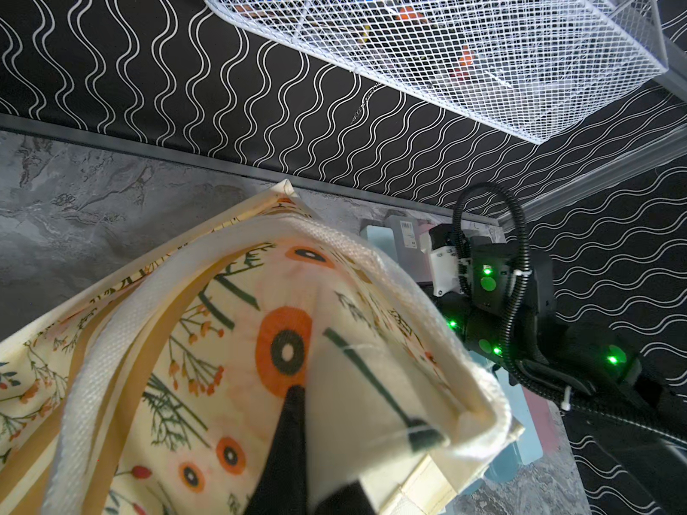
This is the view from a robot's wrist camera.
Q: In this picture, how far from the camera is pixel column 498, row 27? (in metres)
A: 0.225 metres.
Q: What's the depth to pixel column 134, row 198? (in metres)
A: 0.388 metres.
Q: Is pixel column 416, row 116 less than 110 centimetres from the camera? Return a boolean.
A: True
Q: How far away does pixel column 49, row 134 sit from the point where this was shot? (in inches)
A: 14.4 inches.
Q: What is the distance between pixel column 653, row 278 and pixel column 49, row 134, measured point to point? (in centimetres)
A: 108.0 centimetres.
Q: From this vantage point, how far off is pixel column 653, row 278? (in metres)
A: 0.635 metres.
